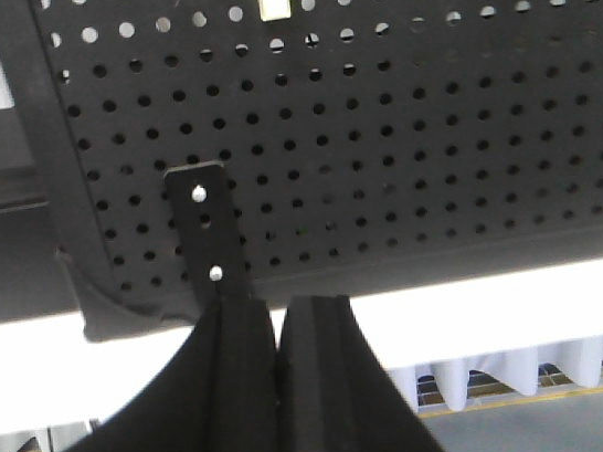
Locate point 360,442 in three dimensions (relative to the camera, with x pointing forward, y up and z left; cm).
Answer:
(7.2, -2.8, -0.7)

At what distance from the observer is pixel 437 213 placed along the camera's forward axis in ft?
0.96

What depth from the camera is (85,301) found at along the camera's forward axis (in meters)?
0.29

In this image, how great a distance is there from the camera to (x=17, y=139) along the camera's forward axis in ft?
0.98

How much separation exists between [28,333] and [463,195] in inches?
10.15

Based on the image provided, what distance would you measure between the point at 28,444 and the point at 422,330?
1302mm

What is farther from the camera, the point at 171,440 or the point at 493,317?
the point at 493,317

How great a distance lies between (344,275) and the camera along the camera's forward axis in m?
0.30

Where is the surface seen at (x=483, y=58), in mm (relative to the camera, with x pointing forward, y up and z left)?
(257, 79, -85)

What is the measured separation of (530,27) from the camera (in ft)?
0.83

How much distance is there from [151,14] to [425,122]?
137 mm

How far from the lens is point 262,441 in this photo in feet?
0.24

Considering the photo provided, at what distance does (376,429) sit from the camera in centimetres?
7.5

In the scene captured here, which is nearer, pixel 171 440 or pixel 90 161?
pixel 171 440

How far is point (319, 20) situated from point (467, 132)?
0.304 feet

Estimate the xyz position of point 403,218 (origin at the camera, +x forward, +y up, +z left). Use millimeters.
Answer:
(290, 4, -54)

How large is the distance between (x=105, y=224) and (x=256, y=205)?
76 millimetres

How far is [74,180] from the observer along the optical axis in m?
0.26

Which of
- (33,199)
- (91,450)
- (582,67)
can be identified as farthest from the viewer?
(33,199)

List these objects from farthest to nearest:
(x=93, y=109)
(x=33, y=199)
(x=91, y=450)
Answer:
(x=33, y=199) → (x=93, y=109) → (x=91, y=450)

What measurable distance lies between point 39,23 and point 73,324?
17.5 cm

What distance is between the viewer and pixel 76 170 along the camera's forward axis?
0.836 ft

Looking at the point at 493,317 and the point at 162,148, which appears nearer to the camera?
the point at 162,148
